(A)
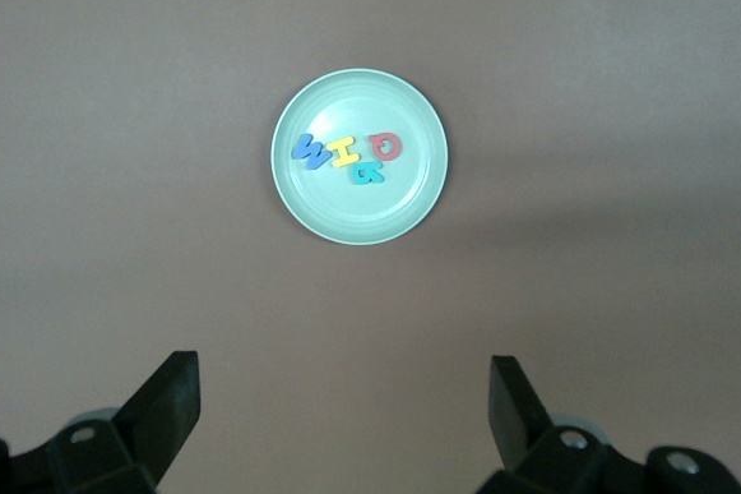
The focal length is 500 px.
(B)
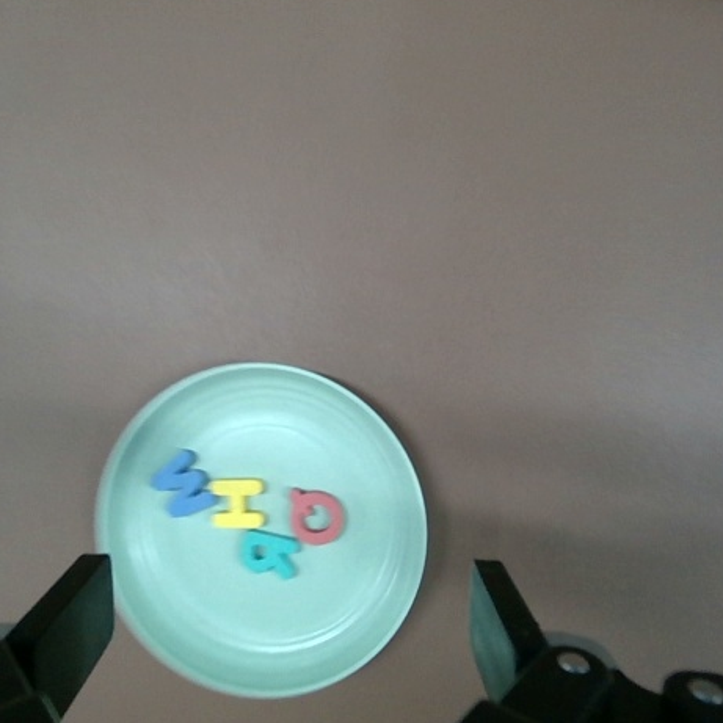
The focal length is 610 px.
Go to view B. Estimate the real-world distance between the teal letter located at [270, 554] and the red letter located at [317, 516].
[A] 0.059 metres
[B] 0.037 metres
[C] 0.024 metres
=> [B]
